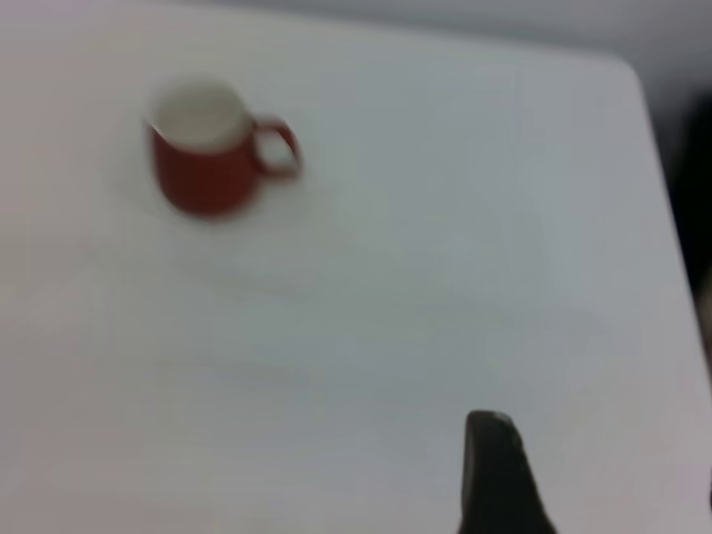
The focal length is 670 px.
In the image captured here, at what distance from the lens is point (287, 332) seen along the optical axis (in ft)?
1.761

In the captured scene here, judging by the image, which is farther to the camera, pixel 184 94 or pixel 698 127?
pixel 698 127

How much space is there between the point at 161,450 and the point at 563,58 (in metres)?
0.552

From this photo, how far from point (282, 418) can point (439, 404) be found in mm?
119

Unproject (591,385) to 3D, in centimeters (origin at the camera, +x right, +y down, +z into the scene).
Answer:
(18.6, 8.7, 52.6)

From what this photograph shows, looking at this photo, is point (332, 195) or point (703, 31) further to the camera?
point (703, 31)

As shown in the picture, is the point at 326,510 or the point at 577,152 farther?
the point at 577,152

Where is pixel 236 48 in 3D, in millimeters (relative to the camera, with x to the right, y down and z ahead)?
(-116, -230, 697)

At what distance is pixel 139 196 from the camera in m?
0.597

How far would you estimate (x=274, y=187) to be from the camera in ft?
1.999

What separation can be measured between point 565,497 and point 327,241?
10.71 inches

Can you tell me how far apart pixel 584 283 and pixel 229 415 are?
0.311 m

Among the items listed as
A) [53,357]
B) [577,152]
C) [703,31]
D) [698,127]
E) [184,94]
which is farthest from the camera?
[698,127]

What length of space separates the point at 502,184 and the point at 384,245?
5.17 inches

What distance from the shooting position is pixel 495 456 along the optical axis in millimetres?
107

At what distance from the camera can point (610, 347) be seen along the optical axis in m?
0.543

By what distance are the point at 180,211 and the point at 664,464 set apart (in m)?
0.433

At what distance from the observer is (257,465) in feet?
1.579

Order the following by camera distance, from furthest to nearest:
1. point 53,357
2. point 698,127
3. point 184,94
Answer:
1. point 698,127
2. point 184,94
3. point 53,357

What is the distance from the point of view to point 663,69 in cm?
76.7

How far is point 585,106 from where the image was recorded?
0.681 metres

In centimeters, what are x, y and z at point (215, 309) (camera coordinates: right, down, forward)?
(-10.8, 3.0, 54.3)

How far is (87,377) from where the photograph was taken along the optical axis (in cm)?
50.9
